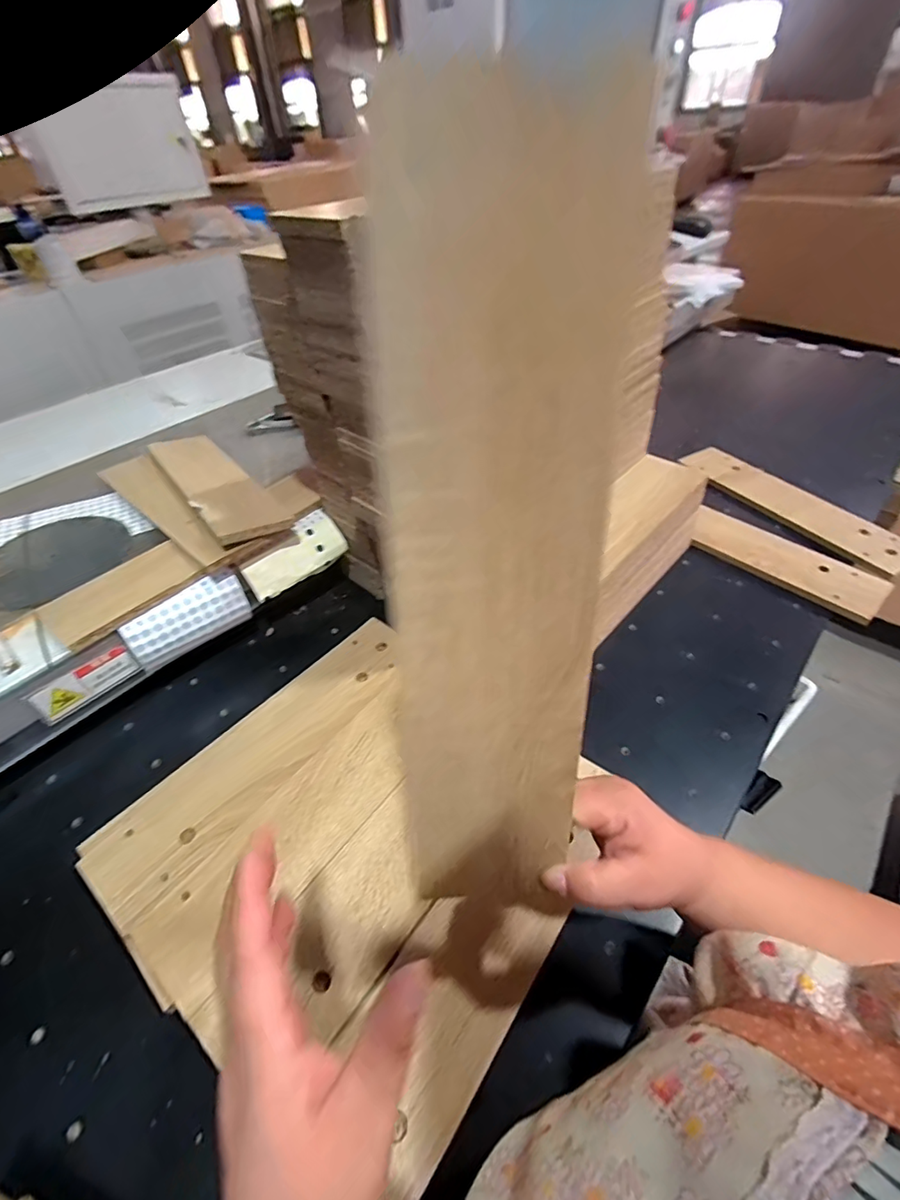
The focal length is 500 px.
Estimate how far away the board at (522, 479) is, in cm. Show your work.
Edge pixels: (501, 58), (501, 894)
True span ~ 36.7 cm
Span in the image = 894 - 58 = 836 px
Depth = focal length * true span / span in the image = 500 * 36.7 / 836 = 21.9 cm
